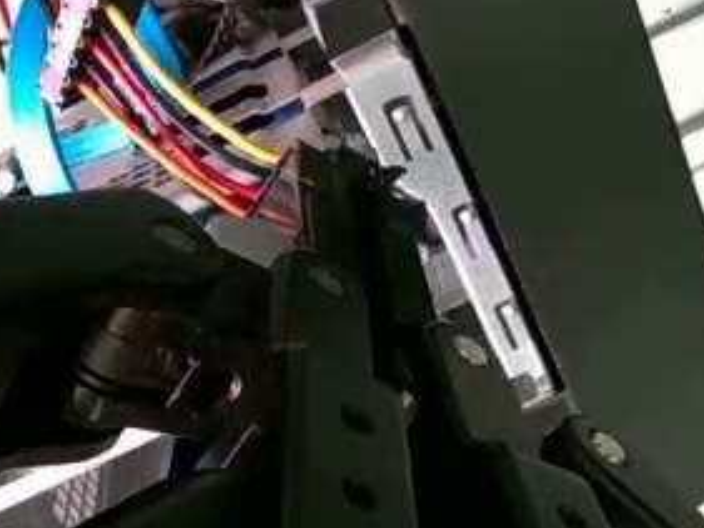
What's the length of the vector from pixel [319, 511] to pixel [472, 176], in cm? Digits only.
11.3
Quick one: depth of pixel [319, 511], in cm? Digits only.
7.8
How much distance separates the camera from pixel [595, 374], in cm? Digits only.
19.7
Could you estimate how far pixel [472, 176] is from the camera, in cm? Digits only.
18.2
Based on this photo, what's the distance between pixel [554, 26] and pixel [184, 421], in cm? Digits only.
9.6
